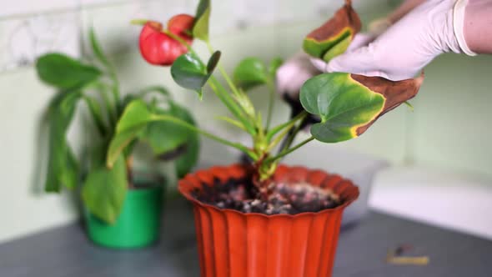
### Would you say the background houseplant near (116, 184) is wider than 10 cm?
Yes.

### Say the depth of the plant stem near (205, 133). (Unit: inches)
In this image, the depth of the plant stem near (205, 133) is roughly 39.6 in.

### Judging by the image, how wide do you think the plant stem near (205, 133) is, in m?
The estimated width of the plant stem near (205, 133) is 0.005 m.

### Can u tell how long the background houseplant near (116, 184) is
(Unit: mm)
The physical length of the background houseplant near (116, 184) comes to roughly 274 mm.

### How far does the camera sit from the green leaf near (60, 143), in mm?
The z-distance from the camera to the green leaf near (60, 143) is 1150 mm.

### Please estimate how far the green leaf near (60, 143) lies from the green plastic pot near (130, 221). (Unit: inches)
Between the green leaf near (60, 143) and the green plastic pot near (130, 221), the distance is 5.4 in.

